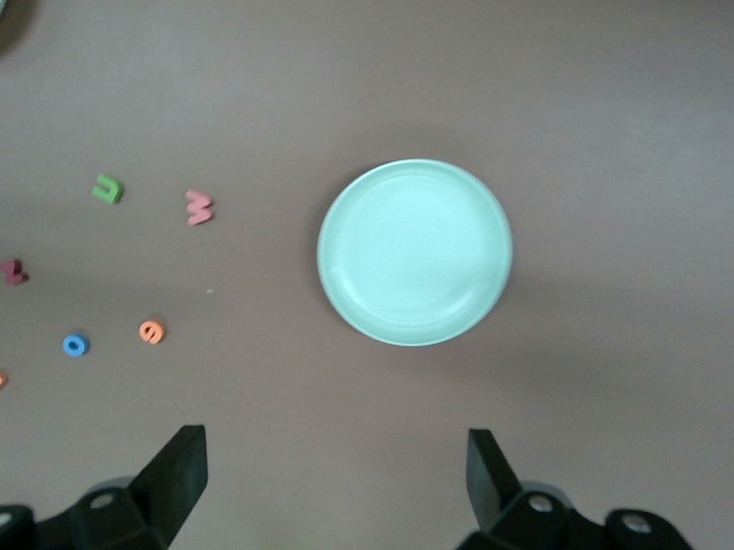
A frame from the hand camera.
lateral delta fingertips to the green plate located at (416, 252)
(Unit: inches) Right by 2.5in.
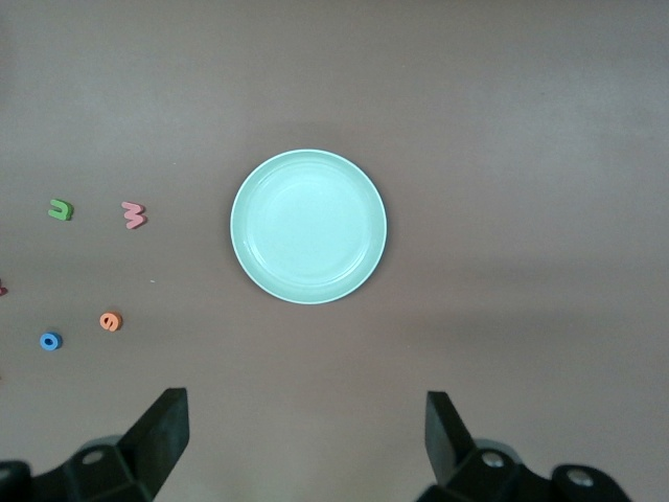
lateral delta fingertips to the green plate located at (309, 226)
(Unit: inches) Left by 0.8in.
